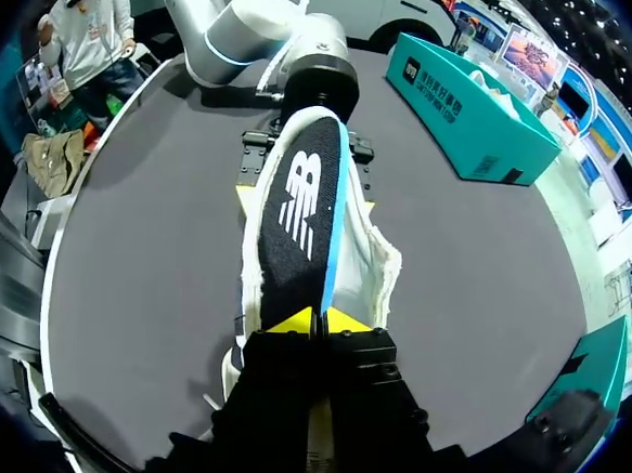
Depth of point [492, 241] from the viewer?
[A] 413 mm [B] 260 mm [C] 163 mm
[B] 260 mm
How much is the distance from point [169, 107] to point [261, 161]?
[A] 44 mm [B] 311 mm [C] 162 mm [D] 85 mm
[B] 311 mm
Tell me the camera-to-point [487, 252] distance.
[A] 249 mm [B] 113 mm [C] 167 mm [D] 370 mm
[A] 249 mm
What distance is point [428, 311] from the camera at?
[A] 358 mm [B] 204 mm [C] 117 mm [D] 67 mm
[B] 204 mm
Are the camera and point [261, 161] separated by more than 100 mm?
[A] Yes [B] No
[A] Yes
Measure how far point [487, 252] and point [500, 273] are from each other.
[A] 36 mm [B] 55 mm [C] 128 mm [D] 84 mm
[A] 36 mm
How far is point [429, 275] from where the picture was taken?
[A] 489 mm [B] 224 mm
[B] 224 mm
